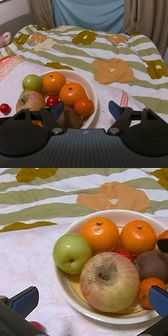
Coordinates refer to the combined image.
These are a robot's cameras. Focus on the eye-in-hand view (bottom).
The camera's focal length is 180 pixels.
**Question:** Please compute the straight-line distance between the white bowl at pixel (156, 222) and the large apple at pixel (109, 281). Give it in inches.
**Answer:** Around 6.2 in.

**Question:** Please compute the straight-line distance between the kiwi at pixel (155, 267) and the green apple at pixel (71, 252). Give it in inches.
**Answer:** Around 4.4 in.

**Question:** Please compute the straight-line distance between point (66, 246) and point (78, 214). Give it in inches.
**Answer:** Around 16.4 in.

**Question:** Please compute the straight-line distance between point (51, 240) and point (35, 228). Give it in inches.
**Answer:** Around 2.6 in.

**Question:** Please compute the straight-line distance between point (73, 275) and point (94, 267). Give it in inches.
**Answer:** Around 2.3 in.

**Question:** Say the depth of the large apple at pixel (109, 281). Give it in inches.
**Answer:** Around 7.4 in.

